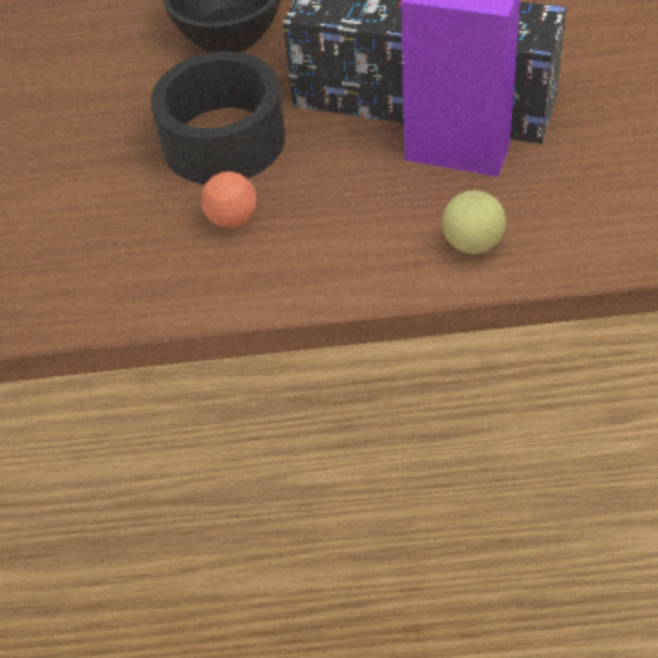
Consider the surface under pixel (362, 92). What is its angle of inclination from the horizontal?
90 degrees.
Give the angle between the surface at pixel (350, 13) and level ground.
0 degrees.
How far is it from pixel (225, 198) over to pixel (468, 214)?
16.9 cm.
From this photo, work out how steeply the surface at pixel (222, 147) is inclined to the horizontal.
89 degrees.
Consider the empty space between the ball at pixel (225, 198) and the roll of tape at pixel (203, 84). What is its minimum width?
1.7 cm.
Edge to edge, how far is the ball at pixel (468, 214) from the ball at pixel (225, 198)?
13.3 cm.
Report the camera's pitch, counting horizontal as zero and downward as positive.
52 degrees.
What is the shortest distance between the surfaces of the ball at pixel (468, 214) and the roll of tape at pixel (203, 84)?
14.8 cm.
